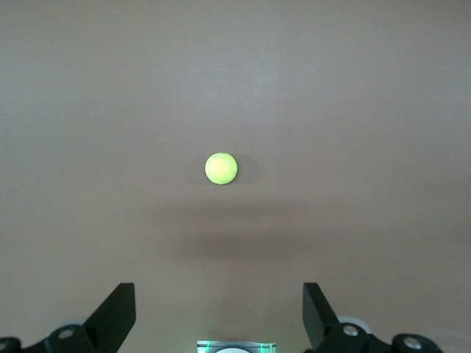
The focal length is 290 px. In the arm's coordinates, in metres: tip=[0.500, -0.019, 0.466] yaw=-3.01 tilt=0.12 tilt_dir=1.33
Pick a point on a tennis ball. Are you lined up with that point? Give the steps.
Tennis ball: pixel (221, 165)
Spot straight below the gripper: (242, 166)
Error right in the image ≈ -0.039 m
Error up in the image ≈ 0.010 m
Image right, in the arm's axes = (cos(yaw), sin(yaw)) = (cos(-3.01), sin(-3.01)) = (-0.991, -0.131)
Image up, in the arm's axes = (-sin(yaw), cos(yaw)) = (0.131, -0.991)
Move = error right × image right + error up × image up = -0.039 × (-0.991, -0.131) + 0.010 × (0.131, -0.991) = (0.040, -0.005) m
Target = tip + move = (0.500, -0.019) + (0.040, -0.005) = (0.540, -0.024) m
Distance to move = √(0.040² + (-0.005)²) = 0.040 m
Lined up (within 0.02 m)? 0.040 ≥ 0.02, so no
